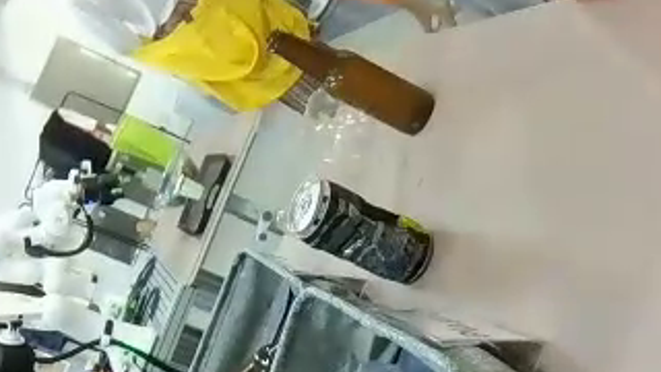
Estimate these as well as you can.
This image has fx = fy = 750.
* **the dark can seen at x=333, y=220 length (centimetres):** 13.6
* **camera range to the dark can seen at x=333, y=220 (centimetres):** 64.0
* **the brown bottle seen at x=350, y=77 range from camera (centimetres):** 77.9
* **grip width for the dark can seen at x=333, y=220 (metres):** 0.054
